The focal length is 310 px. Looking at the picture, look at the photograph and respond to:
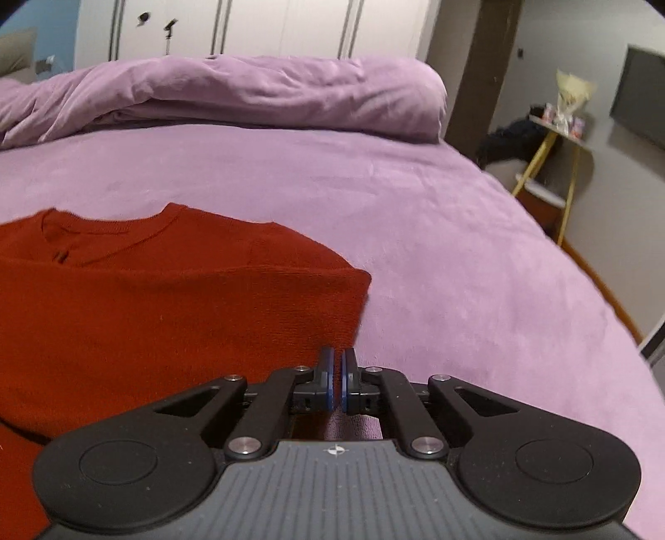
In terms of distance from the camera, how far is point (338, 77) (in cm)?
61.4

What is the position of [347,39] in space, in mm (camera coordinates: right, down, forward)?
(61, -1435, 1429)

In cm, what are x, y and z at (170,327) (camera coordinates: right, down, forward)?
(-9.3, 2.5, 15.6)

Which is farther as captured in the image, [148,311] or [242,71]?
[242,71]

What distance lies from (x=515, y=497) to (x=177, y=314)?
0.580 feet

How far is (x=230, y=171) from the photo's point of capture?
35.4cm

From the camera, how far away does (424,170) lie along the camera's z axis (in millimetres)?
468

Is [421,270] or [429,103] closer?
[421,270]

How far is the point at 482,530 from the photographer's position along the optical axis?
0.106 feet

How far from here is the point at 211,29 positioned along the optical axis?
1.289 metres

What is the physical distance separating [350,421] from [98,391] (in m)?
0.128

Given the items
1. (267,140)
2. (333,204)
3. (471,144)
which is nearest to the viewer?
(333,204)

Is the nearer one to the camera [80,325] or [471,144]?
[80,325]

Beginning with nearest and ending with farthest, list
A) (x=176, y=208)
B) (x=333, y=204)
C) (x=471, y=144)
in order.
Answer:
(x=176, y=208) < (x=333, y=204) < (x=471, y=144)

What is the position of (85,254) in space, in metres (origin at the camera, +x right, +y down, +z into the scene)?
(-0.201, -0.023, 0.188)

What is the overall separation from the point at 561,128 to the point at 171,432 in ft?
6.396

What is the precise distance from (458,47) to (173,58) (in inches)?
132.92

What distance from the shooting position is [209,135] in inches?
18.88

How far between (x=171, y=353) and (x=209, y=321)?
0.029 metres

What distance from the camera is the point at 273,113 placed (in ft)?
1.837

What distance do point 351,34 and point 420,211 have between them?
174.6 cm

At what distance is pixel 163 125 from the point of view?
1.759 feet

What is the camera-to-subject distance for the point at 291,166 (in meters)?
0.389
